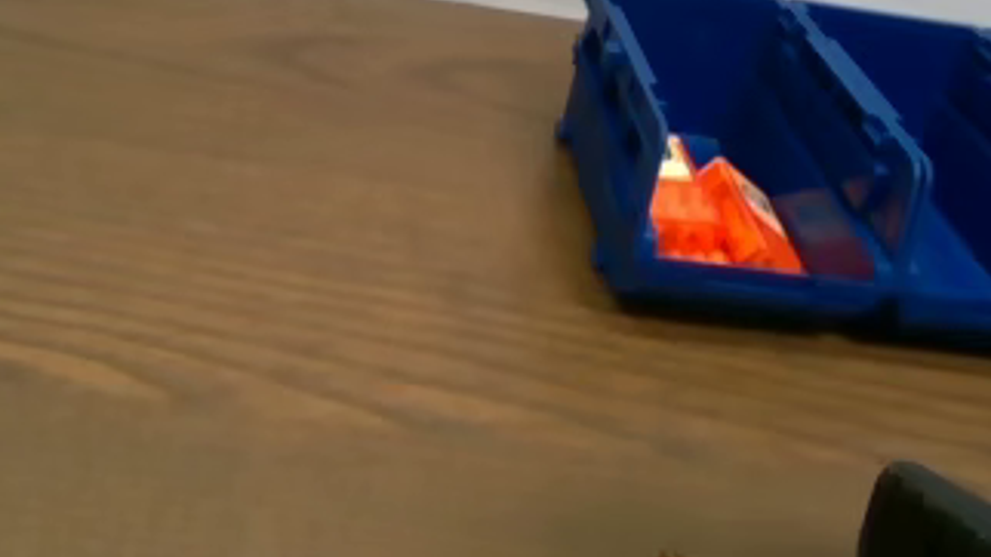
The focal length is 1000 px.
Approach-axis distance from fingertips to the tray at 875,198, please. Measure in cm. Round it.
Approximately 26 centimetres
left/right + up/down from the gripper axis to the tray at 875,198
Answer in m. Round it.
0.17 metres right; 0.11 metres down
